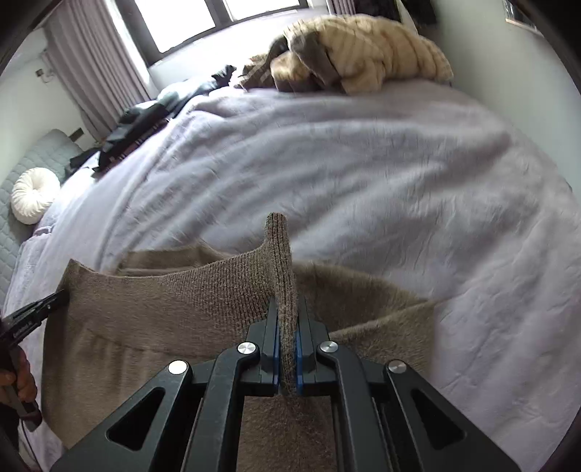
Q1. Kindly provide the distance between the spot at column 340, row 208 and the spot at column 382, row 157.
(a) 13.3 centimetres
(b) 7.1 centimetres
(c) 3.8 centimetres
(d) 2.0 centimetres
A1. b

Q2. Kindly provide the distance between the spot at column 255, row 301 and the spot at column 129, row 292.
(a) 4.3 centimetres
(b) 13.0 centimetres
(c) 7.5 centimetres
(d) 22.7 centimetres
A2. b

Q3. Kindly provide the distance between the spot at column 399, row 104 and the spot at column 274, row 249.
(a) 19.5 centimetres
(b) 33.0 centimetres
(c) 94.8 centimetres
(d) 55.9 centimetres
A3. b

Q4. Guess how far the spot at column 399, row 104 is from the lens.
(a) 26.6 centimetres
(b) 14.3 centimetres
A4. a

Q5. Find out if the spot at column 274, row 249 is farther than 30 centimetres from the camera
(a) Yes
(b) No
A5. b

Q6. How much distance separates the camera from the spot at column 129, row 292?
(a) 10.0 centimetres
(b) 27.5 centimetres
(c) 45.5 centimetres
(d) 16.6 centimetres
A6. d

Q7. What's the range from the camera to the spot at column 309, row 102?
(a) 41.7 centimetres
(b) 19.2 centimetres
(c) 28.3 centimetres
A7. c

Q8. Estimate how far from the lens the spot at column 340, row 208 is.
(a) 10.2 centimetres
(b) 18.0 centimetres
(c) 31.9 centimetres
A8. b

